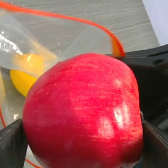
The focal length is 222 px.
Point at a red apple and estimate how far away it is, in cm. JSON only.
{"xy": [83, 116], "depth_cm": 11.0}
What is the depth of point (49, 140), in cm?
11.5
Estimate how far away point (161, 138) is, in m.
0.109
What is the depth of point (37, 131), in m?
0.118
